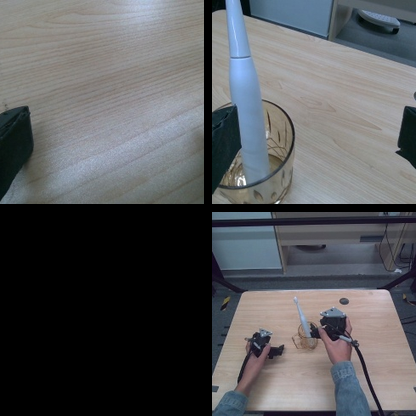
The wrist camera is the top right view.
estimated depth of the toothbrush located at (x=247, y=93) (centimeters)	14
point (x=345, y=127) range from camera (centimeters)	27
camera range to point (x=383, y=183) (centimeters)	23
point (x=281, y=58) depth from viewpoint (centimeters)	37
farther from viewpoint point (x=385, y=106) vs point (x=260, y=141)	point (x=385, y=106)
